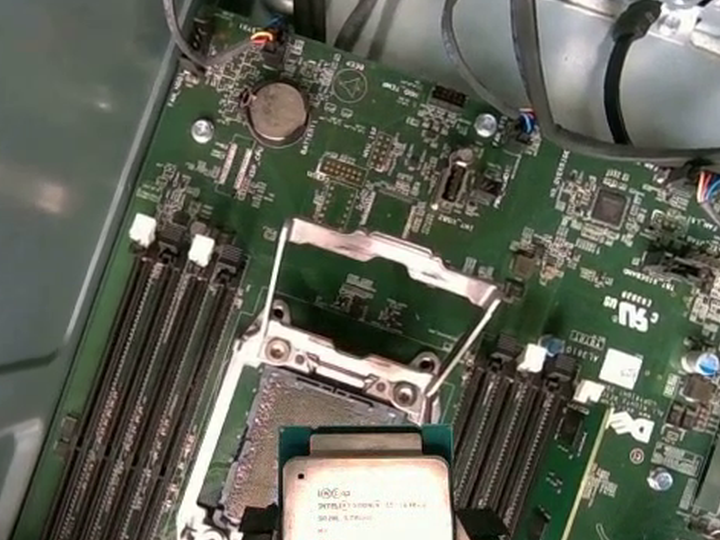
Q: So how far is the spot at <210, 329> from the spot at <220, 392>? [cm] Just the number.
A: 2.2
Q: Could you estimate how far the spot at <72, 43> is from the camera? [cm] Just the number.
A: 14.9
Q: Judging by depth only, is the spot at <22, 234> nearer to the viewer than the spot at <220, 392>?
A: yes
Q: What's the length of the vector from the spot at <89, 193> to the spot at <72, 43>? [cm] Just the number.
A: 5.1
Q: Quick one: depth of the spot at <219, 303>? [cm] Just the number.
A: 20.9
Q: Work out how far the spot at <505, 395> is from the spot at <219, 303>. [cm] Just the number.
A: 10.5
